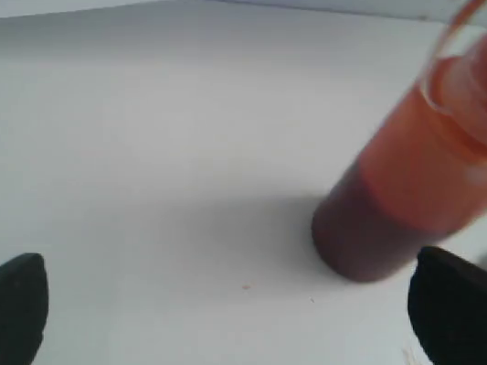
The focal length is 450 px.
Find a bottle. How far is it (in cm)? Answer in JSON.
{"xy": [439, 164], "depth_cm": 18.9}
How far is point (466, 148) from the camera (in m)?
0.182
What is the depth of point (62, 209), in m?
0.302
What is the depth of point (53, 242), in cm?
28.9
